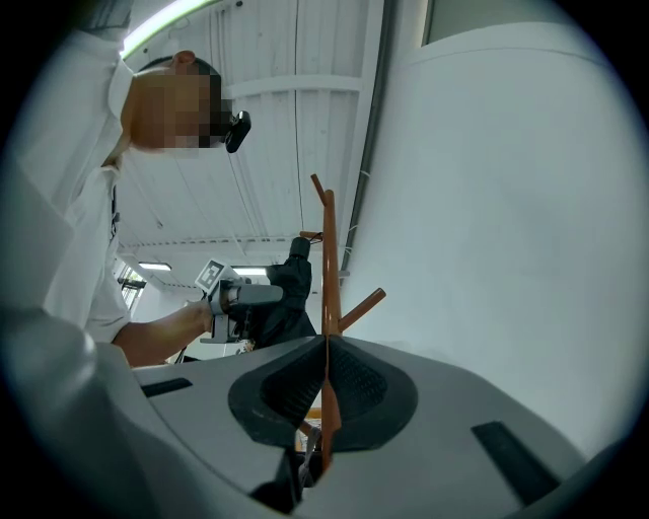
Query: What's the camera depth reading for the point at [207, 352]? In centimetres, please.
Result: 296 centimeters
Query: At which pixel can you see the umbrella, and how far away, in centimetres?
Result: [288, 289], 25 centimeters
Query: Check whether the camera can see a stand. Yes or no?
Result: yes
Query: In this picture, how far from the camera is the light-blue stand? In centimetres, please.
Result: no light-blue stand visible
